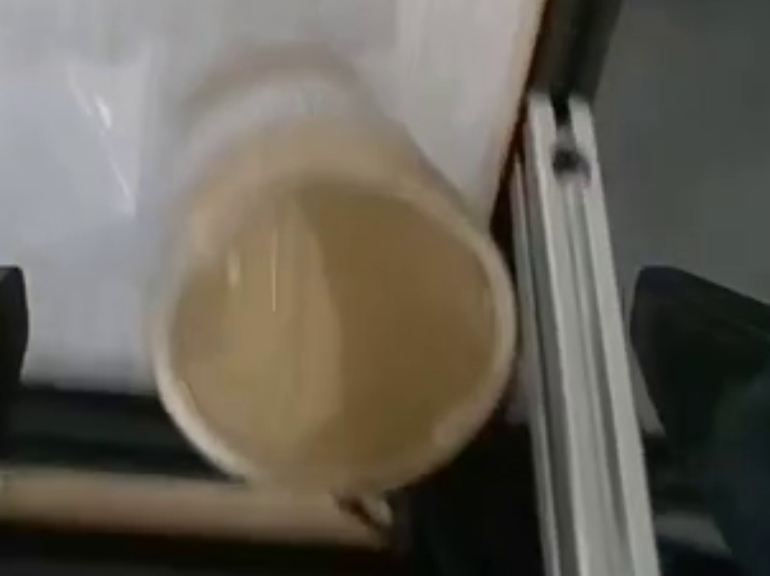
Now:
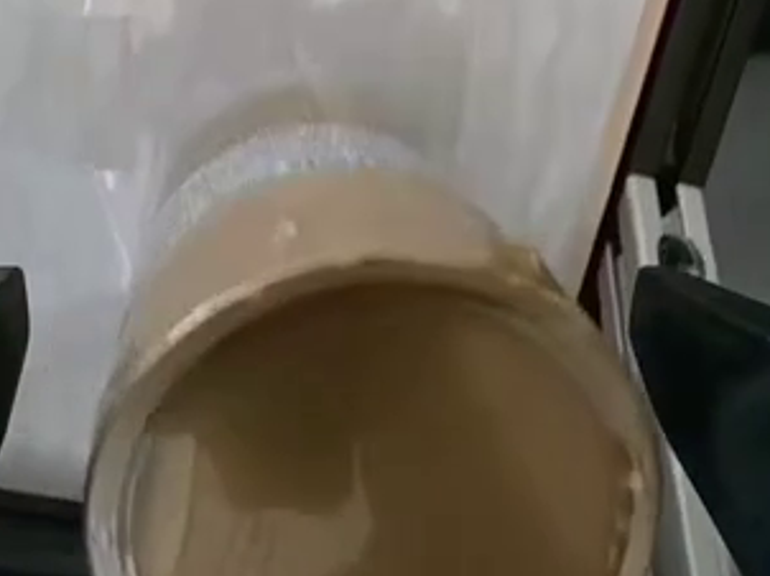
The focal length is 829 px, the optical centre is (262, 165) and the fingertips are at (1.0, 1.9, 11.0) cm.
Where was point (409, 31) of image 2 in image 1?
out of view
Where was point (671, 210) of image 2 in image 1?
[564, 121]
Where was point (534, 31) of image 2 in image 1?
out of view
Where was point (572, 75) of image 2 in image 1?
out of view
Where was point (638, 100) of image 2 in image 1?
[542, 14]
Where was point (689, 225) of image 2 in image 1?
[579, 135]
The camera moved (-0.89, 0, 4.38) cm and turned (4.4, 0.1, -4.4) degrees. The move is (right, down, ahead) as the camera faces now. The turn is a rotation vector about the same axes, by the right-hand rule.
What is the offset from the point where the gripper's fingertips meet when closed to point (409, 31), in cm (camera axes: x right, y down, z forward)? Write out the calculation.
Match in image 1: out of view, so can't triangulate
Depth by eye ≈ 18.8 cm
Right of the camera = (x − centre x) × depth ÷ focal length = (409 − 262) × 18.8 ÷ 829 = 3.3 cm
Down from the camera = (y − centre y) × depth ÷ focal length = (31 − 165) × 18.8 ÷ 829 = -3.0 cm
From the fingertips = (right, down, depth) − fingertips = (3.3, -3.0, 18.8) − (1.0, 1.9, 11.0) = (2.3, -4.9, 7.8) cm
Between the fingers? no
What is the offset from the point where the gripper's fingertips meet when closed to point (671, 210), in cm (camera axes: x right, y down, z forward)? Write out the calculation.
Match in image 1: (564, 121)
Lens distortion: small
Without the rotation = (564, 121) rotated by (-4.4, -0.1, 4.4) degrees = (562, 208)
Parallax in x = 562 − 671 = -109 px
Pixels from centre = 562 − 262 = 300 px
Depth = (focal length × move right − pixels from centre × move ahead) ÷ parallax = (829 × (-0.89) − 300 × 4.38) ÷ (-109) = (-737.81 − 1314) ÷ (-109) = -2051.81 ÷ (-109) = 18.8 cm
Right of the camera = (x − centre x) × depth ÷ focal length = (671 − 262) × 18.8 ÷ 829 = 9.3 cm
Down from the camera = (y − centre y) × depth ÷ focal length = (210 − 165) × 18.8 ÷ 829 = 1.0 cm
From the fingertips = (right, down, depth) − fingertips = (9.3, 1.0, 18.8) − (1.0, 1.9, 11.0) = (8.3, -0.9, 7.8) cm
Between the fingers? no
